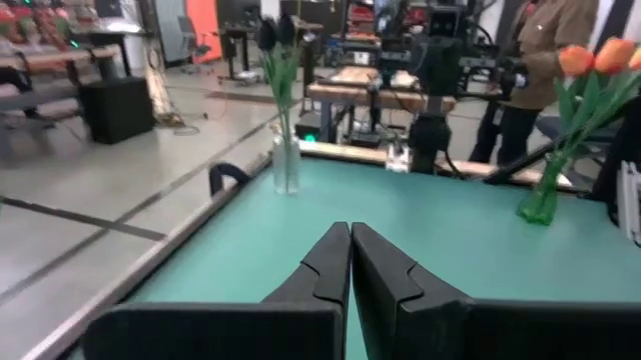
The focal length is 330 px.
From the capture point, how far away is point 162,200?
2.33 meters

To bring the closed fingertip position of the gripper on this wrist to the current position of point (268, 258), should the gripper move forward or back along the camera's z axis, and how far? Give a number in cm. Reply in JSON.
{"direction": "forward", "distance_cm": 38.6}

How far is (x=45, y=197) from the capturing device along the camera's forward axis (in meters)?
2.31

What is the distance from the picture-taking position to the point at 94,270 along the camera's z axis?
1.68 m

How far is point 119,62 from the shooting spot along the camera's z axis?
12.604 ft

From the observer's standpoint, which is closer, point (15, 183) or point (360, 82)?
point (360, 82)

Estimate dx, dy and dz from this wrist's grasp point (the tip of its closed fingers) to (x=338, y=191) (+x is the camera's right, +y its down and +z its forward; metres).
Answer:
(0.023, 0.000, 0.580)

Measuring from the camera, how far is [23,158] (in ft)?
9.48

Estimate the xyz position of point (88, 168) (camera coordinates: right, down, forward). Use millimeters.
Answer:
(-2006, -122, 2753)

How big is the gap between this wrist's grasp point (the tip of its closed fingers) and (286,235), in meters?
0.45

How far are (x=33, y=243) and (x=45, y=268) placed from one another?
302 mm

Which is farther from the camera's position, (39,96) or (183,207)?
(39,96)

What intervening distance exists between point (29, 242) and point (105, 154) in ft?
4.48

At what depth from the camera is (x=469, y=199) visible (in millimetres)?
673

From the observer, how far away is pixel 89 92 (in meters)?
3.07

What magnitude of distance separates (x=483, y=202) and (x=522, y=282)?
0.23 metres

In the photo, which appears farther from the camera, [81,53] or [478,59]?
[81,53]

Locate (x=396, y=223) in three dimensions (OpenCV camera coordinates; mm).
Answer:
(133, 74, 588)

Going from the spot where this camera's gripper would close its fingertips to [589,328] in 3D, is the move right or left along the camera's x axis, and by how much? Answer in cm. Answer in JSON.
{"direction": "right", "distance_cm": 1.9}

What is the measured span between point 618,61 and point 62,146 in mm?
4027

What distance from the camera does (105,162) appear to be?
9.411 ft

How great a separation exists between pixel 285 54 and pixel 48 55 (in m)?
3.40

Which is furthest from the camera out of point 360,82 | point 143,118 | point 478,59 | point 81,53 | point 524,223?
point 143,118

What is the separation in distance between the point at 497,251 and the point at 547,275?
7.4 cm

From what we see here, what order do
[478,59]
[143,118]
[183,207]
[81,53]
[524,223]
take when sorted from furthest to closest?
[143,118], [81,53], [183,207], [524,223], [478,59]

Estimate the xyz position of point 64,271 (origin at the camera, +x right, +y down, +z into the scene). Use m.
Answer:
(-1.336, 0.461, 1.660)

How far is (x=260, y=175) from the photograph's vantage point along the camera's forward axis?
0.75 m
